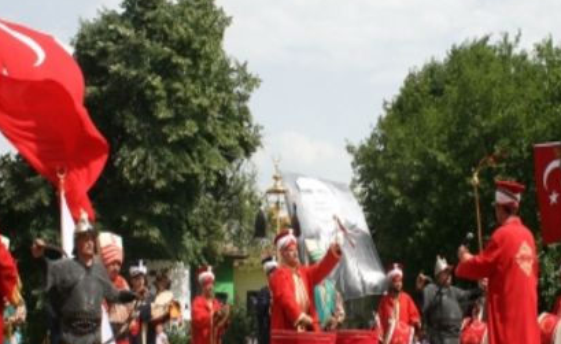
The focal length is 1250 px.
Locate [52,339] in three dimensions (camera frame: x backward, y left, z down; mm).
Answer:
(-13508, 2433, 1791)

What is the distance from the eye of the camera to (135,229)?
40541 mm

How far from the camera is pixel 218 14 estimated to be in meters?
44.2

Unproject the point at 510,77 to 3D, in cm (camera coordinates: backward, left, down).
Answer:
(-5046, -935, -384)

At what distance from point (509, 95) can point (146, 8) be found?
14.8 metres

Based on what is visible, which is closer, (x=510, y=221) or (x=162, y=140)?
(x=510, y=221)

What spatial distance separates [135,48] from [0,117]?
27.2m

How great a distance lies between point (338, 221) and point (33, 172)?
2770 centimetres

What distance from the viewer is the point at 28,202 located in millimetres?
39265

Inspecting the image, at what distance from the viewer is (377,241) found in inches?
1972

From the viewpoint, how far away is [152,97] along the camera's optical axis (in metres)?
40.9

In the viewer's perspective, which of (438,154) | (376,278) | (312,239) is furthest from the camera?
(438,154)

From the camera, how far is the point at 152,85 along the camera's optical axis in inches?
1605

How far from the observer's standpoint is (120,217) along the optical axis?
40915mm

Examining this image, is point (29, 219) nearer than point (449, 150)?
Yes

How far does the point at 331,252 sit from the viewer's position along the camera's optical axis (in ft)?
44.0

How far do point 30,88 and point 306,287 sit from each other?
162 inches

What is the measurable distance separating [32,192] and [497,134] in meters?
18.0

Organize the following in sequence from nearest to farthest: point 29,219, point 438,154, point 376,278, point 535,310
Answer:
point 535,310 < point 376,278 < point 29,219 < point 438,154

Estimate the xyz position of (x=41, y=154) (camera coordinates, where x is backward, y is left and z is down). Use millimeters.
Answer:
(-14379, 2709, -202)

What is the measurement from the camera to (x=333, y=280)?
56.1 feet

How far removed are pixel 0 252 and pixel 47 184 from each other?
1274 inches

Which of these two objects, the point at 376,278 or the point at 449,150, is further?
the point at 449,150
